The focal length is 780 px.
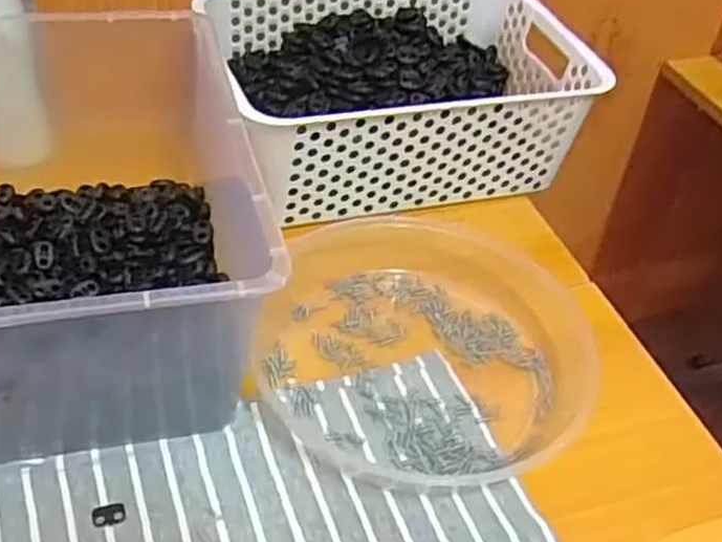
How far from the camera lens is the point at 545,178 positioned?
27.26 inches

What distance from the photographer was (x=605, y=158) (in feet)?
3.38

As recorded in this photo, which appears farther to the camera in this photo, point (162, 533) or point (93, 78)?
point (93, 78)

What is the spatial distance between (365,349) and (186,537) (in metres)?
0.18

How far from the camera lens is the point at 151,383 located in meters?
0.49

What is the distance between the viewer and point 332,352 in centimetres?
54.5

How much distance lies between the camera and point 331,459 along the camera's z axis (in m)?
0.48

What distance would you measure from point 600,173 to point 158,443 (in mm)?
755

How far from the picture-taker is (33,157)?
621 millimetres

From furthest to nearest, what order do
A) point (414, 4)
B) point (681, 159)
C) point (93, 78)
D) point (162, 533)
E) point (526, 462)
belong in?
point (681, 159) > point (414, 4) > point (93, 78) > point (526, 462) > point (162, 533)

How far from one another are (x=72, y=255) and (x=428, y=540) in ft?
0.99

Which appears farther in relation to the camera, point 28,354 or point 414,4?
point 414,4

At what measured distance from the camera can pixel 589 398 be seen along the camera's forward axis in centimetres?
49.2

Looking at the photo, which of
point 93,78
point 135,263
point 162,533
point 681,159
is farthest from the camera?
point 681,159

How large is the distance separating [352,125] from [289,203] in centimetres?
8.1

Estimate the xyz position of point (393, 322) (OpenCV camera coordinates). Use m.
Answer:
(0.023, 0.037, 0.567)

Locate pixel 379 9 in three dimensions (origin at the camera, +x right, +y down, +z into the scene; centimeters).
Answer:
(1.7, -24.2, 73.9)

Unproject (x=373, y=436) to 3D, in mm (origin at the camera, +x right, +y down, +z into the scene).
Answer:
(8, 105, 496)

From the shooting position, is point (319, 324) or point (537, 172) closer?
point (319, 324)

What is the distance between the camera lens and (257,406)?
0.50m

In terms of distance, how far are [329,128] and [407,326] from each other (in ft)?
0.50

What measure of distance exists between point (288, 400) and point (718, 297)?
2.915 ft

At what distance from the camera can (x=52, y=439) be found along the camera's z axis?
461 millimetres
